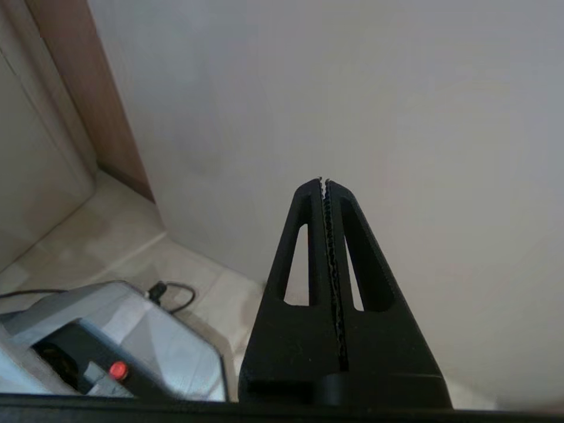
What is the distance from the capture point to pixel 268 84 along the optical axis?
0.450 metres

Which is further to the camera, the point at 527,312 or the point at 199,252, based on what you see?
the point at 199,252

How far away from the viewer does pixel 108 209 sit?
1009 millimetres

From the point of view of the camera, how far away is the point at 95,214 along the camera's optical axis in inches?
39.42

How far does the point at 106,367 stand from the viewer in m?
0.621

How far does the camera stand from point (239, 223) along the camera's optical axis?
0.739 metres

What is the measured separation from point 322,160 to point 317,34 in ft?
0.559

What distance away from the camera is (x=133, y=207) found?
1011 mm

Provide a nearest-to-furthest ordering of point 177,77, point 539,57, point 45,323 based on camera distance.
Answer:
point 539,57 → point 177,77 → point 45,323

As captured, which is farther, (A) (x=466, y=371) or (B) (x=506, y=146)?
(A) (x=466, y=371)

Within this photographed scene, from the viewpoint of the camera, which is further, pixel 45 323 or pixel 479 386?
pixel 479 386

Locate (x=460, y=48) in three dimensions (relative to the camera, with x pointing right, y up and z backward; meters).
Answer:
(0.150, 0.138, -0.319)

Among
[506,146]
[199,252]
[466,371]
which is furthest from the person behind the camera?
[199,252]

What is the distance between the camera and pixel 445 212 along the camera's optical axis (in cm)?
46.9

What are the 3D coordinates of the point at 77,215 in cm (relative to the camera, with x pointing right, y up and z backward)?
(-54.3, -1.0, -100.2)

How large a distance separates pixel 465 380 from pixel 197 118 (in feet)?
2.536

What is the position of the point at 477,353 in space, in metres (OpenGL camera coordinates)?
(0.365, -0.265, -0.702)

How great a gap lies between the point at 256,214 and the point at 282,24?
37.2cm

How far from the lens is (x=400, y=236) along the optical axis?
1.793ft

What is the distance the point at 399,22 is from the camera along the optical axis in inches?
12.88

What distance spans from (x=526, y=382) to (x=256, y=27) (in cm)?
76.7

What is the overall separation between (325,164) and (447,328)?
0.408 m

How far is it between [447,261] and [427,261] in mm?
29
